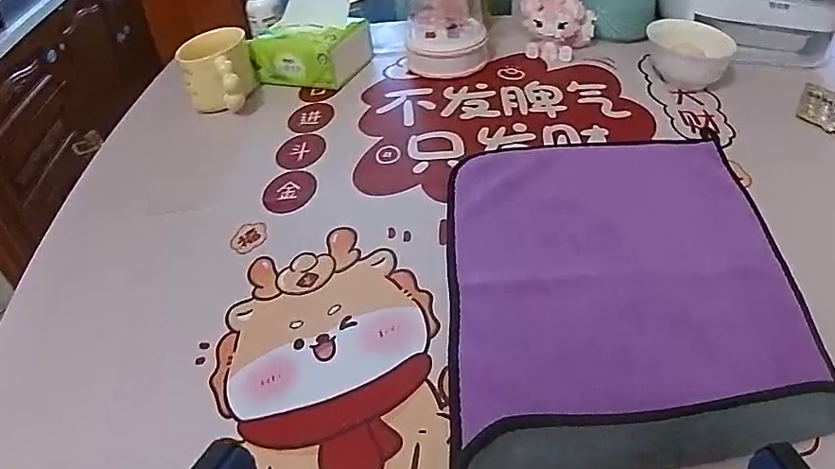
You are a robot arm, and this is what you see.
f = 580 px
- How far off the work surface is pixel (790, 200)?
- about 0 mm
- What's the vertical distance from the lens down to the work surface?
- about 349 mm
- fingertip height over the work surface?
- about 228 mm
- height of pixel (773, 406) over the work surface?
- about 18 mm
